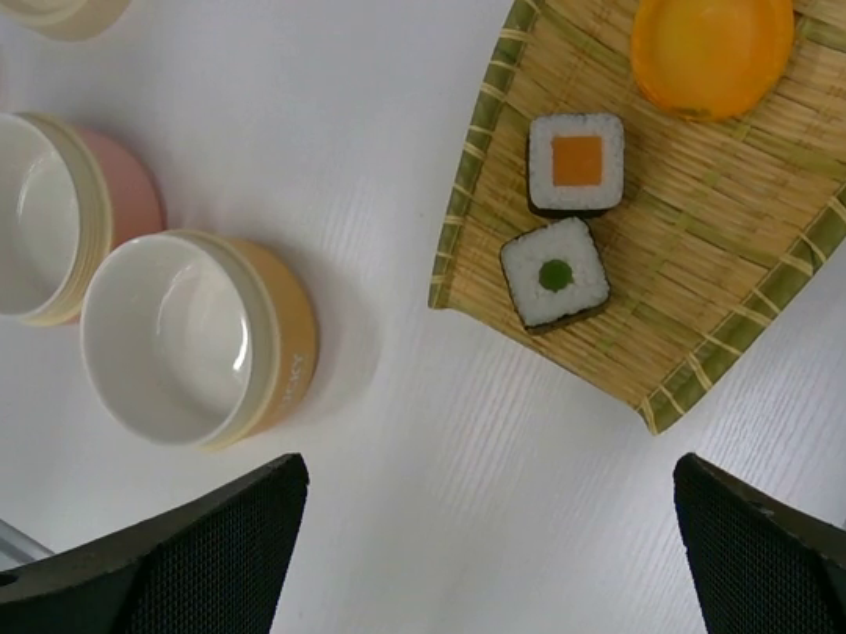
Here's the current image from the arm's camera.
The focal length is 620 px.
### After a vertical flip of this frame, where would the sushi roll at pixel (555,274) appear: left or right?
Right.

### If a curtain were drawn across the photo starting from the right edge, would the bamboo tray at pixel (737,210) be hidden before the centre is?
Yes.

